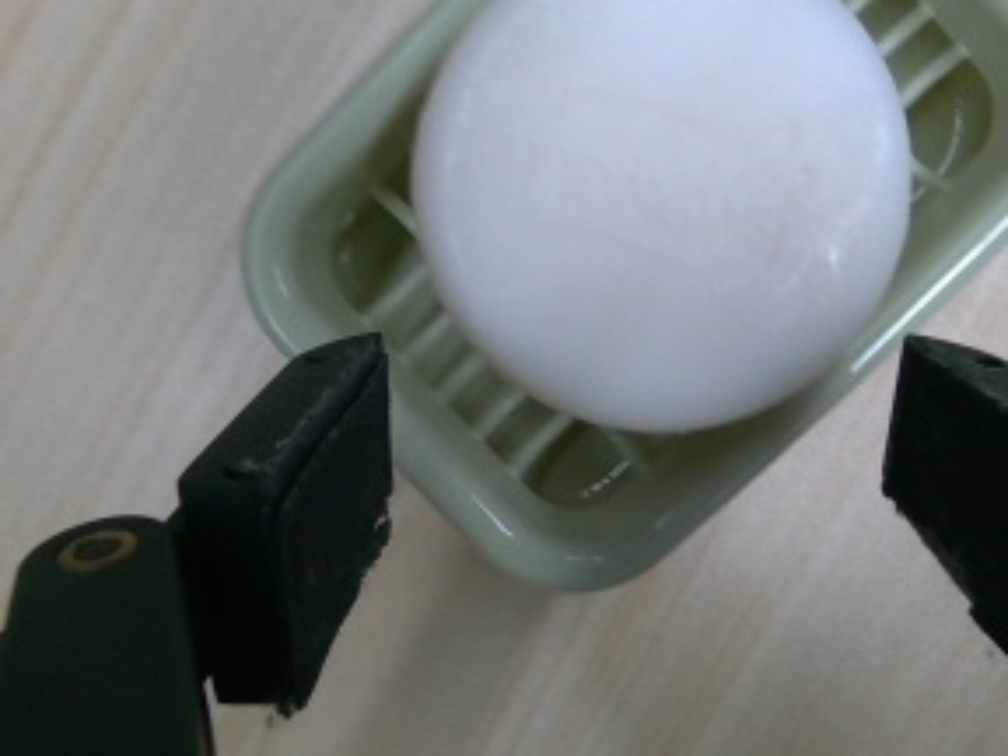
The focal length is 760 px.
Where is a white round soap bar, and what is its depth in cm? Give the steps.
Location: (663, 141)
Endpoints: (414, 180), (908, 180)
Size in pixels = 908 - 414 = 494 px
True size ~ 6.7 cm
Distance from the camera = focal length * true size / size in pixels = 760 * 6.7 / 494 = 10.3 cm
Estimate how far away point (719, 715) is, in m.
0.155
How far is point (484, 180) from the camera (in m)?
0.102
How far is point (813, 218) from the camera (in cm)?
10.1
